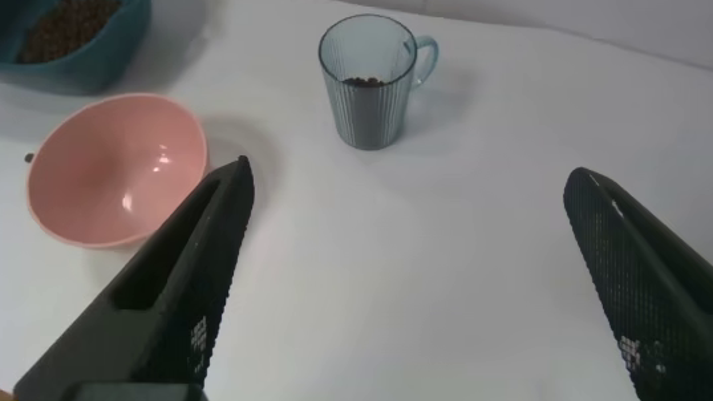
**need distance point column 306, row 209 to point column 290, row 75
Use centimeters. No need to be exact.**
About 17 cm.

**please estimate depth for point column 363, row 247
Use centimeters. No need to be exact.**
I'd say 41 cm.

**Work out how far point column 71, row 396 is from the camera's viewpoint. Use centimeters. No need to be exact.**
Roughly 6 cm from the viewpoint.

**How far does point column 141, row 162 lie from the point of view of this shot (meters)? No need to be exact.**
That's 0.43 m.

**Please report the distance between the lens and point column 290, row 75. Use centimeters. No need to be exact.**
It's 50 cm away.

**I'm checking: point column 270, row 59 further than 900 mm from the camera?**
nope

